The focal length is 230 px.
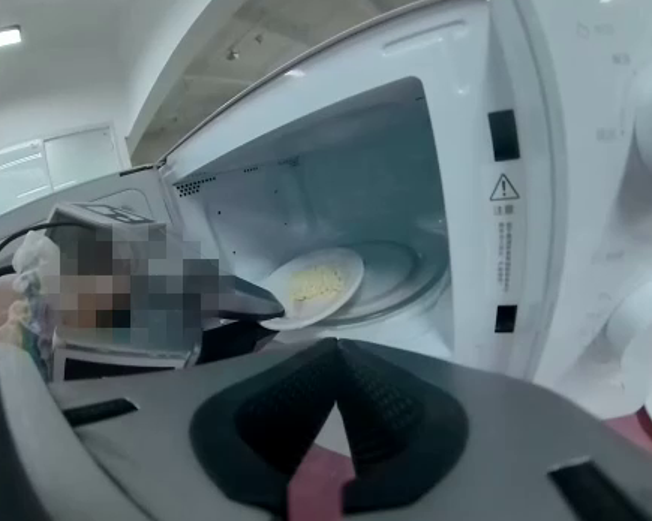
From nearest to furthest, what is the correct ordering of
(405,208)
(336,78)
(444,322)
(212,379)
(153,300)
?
1. (212,379)
2. (336,78)
3. (153,300)
4. (444,322)
5. (405,208)

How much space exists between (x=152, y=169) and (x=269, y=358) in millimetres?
265

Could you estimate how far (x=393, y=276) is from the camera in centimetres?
26.2

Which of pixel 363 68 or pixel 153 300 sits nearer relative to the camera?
pixel 363 68

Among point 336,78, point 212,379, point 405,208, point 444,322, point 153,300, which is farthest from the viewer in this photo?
point 405,208

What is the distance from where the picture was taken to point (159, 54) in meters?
1.148

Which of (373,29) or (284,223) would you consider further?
(284,223)

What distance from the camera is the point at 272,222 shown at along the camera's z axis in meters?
0.399

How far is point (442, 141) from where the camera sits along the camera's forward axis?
3.44 inches

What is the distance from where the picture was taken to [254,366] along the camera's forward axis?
0.266 feet

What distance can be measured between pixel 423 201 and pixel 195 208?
13.22 inches

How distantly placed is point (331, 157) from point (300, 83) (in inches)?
11.50

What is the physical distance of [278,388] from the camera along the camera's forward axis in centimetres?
7.4

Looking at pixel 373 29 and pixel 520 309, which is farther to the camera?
pixel 520 309

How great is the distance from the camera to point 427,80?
0.248ft

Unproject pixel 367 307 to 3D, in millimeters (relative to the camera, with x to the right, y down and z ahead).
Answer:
(43, 49, 232)

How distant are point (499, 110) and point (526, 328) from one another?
0.378 ft

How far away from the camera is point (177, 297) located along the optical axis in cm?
12.8

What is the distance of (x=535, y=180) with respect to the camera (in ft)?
0.230

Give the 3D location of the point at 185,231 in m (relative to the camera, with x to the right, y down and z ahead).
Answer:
(-0.176, -0.032, 0.257)

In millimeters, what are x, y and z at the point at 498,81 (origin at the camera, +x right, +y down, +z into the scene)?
(72, -72, 61)

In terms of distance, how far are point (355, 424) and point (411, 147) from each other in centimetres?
34.7

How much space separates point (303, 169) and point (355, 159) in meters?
0.115
